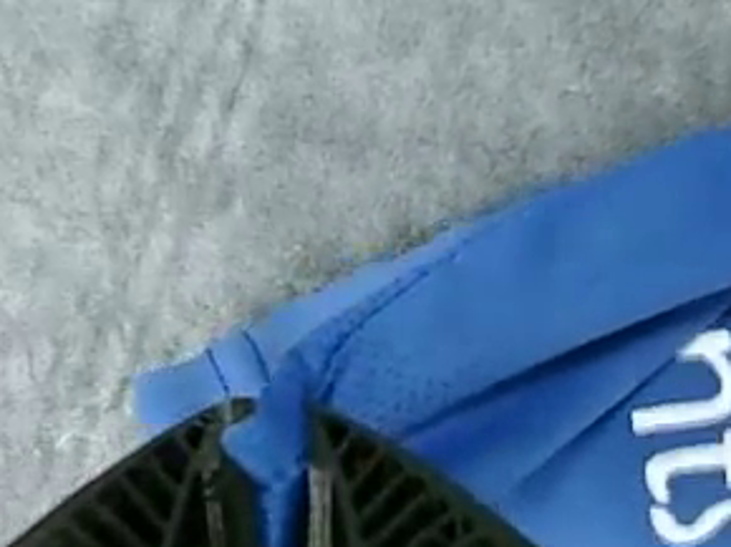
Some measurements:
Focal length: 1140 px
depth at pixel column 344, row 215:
185 mm
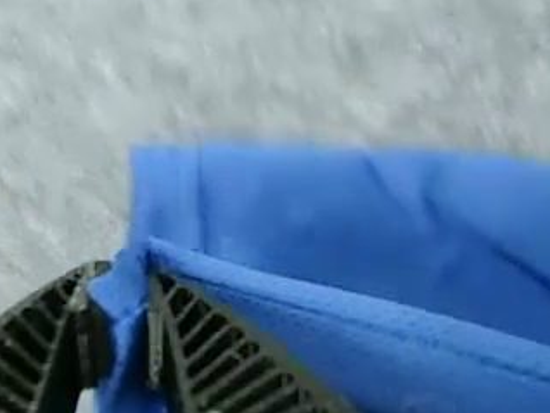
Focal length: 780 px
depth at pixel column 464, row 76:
198 mm
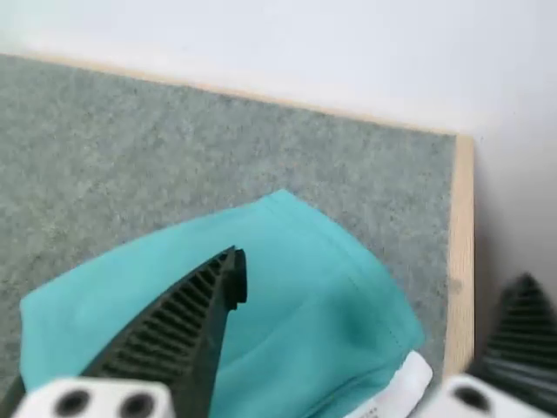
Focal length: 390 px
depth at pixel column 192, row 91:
438 mm
